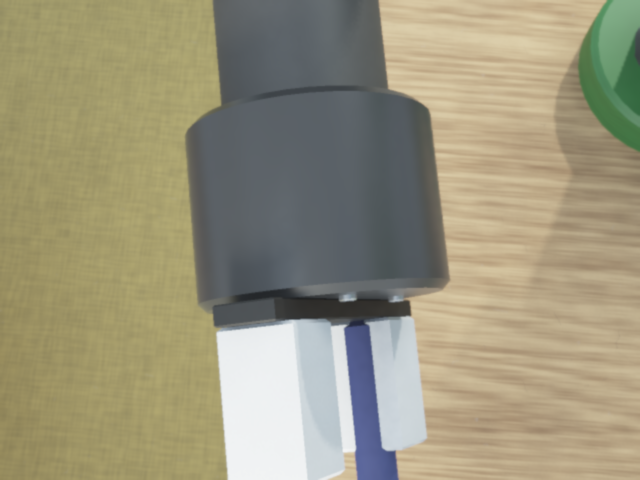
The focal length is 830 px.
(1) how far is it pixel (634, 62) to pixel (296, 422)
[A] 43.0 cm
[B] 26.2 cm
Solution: A
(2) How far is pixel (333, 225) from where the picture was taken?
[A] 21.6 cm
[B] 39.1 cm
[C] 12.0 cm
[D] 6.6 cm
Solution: A
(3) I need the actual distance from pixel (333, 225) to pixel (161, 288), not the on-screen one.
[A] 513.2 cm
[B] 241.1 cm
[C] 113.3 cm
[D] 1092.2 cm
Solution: C
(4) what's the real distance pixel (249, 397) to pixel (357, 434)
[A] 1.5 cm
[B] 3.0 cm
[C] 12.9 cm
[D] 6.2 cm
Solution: D
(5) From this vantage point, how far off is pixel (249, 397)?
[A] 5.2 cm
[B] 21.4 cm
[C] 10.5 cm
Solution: B
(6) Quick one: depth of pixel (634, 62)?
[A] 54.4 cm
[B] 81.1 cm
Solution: A
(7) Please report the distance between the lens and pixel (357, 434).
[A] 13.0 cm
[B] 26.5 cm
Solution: B
